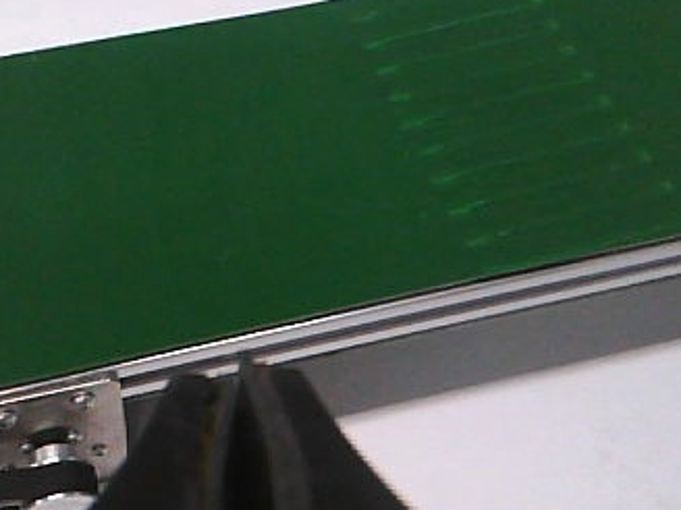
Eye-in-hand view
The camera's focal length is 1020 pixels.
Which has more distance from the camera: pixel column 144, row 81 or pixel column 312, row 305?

Pixel column 144, row 81

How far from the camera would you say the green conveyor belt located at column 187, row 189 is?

36.3 centimetres

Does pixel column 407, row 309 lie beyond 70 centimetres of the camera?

No

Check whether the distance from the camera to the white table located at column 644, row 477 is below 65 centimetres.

Yes

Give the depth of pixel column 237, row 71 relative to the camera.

40.1 centimetres

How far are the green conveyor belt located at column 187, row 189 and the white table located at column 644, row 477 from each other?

19.6 centimetres

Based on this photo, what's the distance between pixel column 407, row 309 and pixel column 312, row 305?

3.2 centimetres

